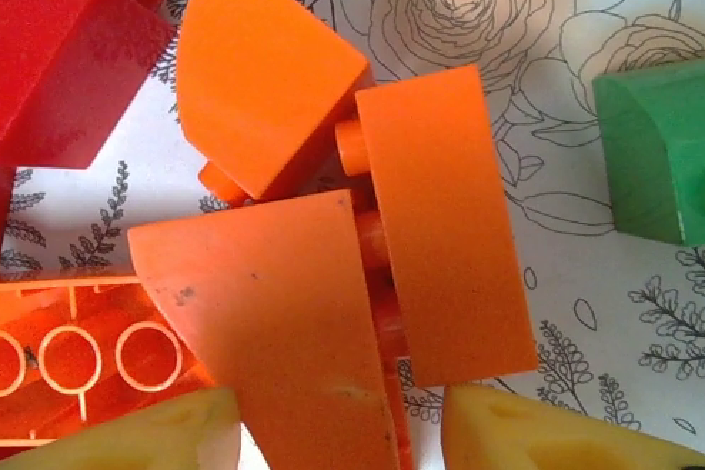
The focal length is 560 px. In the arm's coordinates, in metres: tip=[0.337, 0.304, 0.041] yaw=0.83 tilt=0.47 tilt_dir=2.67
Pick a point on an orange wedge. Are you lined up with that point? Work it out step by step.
Orange wedge: pixel (280, 342)
Where the gripper would land: (340, 410)
Gap right in the image: about -0.009 m
Gap up in the image: about 0.012 m
Image right, in the arm's axes = (cos(yaw), sin(yaw)) = (cos(0.83), sin(0.83)) = (0.675, 0.738)
Image up, in the arm's axes = (-sin(yaw), cos(yaw)) = (-0.738, 0.675)
Move = gap right * image right + gap up * image up = -0.009 * (0.675, 0.738) + 0.012 * (-0.738, 0.675) = (-0.015, 0.001) m
Goal = tip + move = (0.337, 0.304) + (-0.015, 0.001) = (0.322, 0.305) m
Length of the move = sqrt((-0.015)^2 + 0.001^2) = 0.015 m
Lined up (within 0.02 m)? 0.015 < 0.02, so yes
